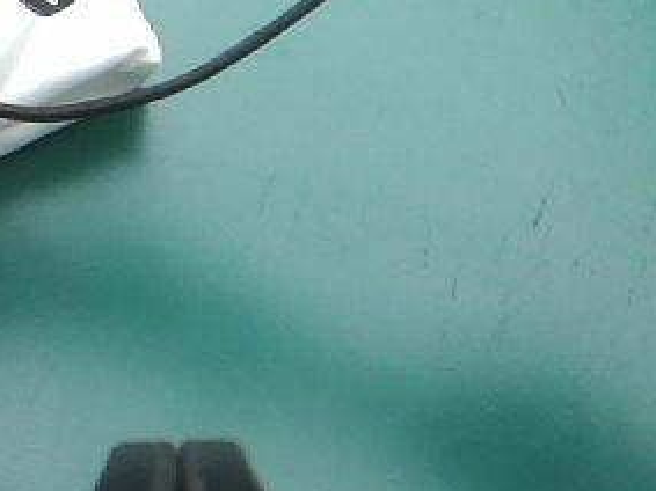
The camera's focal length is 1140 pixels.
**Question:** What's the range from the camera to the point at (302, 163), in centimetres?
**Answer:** 47.7

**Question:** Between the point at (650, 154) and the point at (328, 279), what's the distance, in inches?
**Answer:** 6.5

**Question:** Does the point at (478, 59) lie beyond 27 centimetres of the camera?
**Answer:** yes

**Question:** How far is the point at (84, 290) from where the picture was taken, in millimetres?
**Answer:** 423

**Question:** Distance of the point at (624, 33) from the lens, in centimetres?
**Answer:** 55.9

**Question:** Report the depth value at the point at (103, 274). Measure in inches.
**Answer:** 16.9

